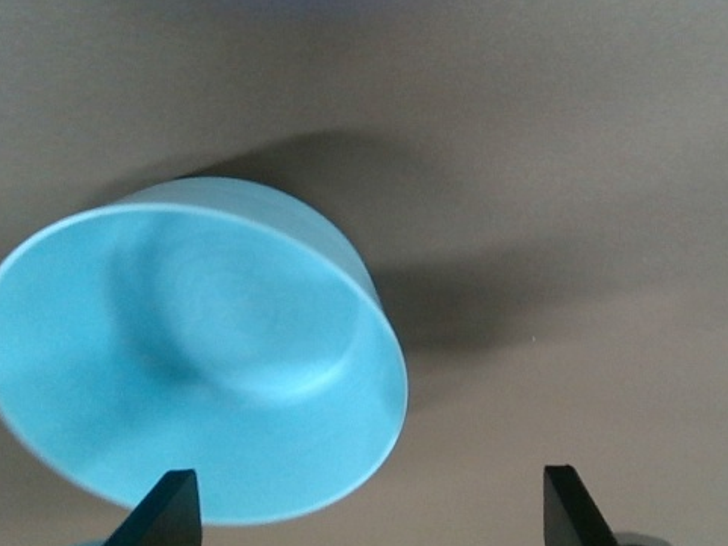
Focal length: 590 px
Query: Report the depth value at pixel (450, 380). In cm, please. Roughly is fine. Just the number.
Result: 23
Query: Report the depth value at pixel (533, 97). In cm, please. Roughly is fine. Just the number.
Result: 17
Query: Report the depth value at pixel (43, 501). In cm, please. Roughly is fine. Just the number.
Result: 29
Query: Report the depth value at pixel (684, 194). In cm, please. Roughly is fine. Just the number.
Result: 19
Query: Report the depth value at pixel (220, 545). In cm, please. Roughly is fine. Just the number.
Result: 30
